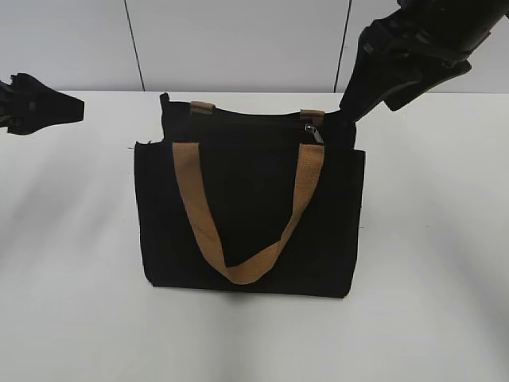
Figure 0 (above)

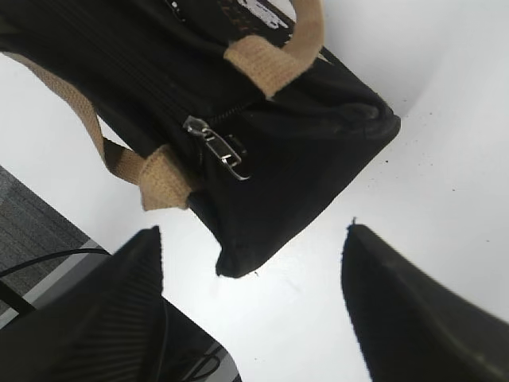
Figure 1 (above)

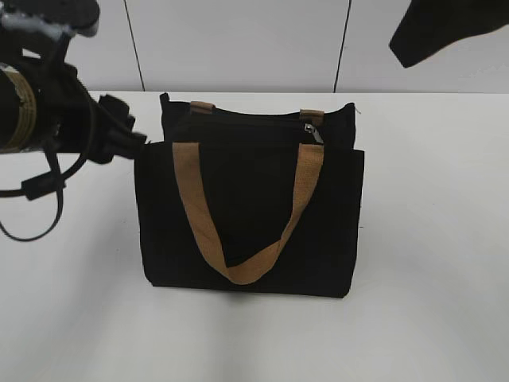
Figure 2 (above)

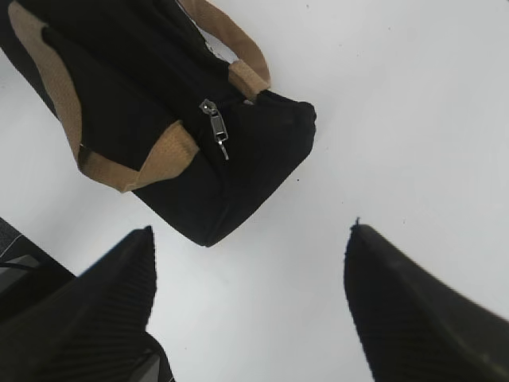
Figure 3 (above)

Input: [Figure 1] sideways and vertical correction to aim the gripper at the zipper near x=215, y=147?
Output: left: 1.5 centimeters, up: 1.3 centimeters
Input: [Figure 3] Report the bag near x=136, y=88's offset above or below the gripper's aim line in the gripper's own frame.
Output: up: 1.7 centimeters
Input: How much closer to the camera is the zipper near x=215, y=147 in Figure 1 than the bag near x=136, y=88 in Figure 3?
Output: 9.5 centimeters
